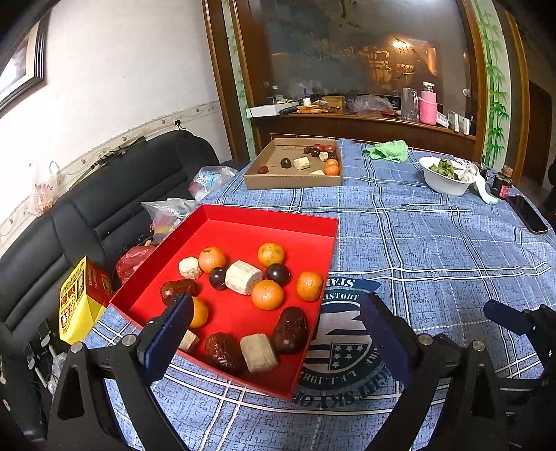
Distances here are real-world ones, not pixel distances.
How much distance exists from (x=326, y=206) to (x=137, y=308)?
0.349 meters

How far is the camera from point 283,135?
1.093 metres

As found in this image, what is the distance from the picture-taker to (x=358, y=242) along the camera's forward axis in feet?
0.974

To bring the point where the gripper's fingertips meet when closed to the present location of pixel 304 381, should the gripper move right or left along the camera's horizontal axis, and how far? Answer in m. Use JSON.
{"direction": "right", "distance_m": 0.025}

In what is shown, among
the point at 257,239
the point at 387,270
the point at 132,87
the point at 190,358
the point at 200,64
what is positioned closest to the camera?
the point at 190,358

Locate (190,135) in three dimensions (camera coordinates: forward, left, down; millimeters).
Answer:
(1127, 529, -598)

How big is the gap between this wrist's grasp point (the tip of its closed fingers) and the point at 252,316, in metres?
0.107

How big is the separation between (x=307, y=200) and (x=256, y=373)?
0.317 metres

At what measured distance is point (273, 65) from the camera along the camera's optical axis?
1.053m

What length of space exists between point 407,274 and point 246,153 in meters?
1.500

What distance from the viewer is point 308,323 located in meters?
0.204

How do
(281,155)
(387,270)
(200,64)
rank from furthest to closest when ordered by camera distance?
(200,64) > (281,155) > (387,270)

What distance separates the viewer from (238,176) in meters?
0.502

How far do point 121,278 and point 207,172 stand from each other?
24.47 inches

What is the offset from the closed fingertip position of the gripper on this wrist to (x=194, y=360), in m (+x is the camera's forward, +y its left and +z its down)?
(0.019, 0.070, 0.073)

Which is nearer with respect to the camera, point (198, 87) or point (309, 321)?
point (309, 321)

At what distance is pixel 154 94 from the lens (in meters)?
1.005

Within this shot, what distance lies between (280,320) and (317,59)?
4.198 ft

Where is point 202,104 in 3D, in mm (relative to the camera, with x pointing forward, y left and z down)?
(1329, 565, -982)

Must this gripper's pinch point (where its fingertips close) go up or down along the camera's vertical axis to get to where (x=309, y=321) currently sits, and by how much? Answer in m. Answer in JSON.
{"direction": "down", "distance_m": 0.056}

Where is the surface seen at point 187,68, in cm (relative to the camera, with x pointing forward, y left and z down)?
(110.7, 65.8, -121.5)

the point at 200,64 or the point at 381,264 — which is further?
the point at 200,64

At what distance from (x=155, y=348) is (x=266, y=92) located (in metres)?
1.418

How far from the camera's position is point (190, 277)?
260 millimetres

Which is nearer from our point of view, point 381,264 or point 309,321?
point 309,321

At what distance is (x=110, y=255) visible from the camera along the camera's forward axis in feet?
2.529

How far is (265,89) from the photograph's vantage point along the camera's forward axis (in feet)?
3.657
